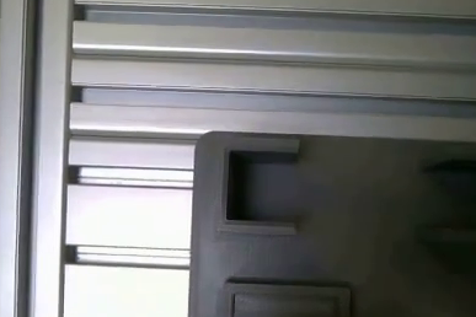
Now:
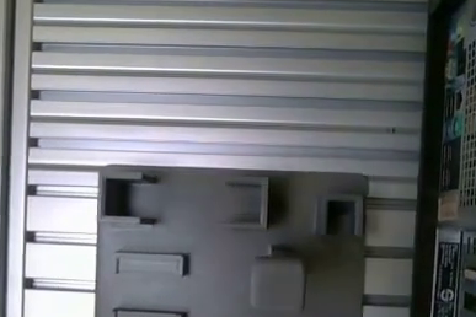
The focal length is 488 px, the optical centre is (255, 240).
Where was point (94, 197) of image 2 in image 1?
[186, 187]
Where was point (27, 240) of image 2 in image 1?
[67, 260]
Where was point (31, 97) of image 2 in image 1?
[74, 17]
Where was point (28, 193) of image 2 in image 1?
[68, 180]
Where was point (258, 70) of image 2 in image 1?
out of view
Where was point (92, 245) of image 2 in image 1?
[180, 269]
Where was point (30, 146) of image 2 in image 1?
[72, 101]
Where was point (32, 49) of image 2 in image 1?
out of view
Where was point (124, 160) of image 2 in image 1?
[237, 125]
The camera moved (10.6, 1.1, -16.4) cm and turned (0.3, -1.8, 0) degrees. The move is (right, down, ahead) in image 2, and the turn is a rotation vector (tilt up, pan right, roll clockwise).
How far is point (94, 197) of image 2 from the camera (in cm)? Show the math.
In image 1: (186, 187)
Lens distortion: small
With the camera's turn undone = (186, 187) rotated by (-0.3, 1.8, 0) degrees = (202, 190)
Shift in x = 202 - 94 = 108 px
Pixels from centre = 202 - 255 = -53 px
Depth = (focal length × move right - pixels from centre × move ahead) / shift = (488 × 10.6 - (-53) × (-16.4)) / 108 = (5172.8 - 869.2) / 108 = 4303.6 / 108 = 39.8 cm
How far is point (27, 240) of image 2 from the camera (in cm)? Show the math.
In image 1: (67, 260)
Lens distortion: small
With the camera's turn undone = (67, 260) rotated by (-0.3, 1.8, 0) degrees = (84, 262)
Shift in x = 84 - 27 = 57 px
Pixels from centre = 84 - 255 = -171 px
Depth = (focal length × move right - pixels from centre × move ahead) / shift = (488 × 10.6 - (-171) × (-16.4)) / 57 = (5172.8 - 2804.4) / 57 = 2368.4 / 57 = 41.6 cm
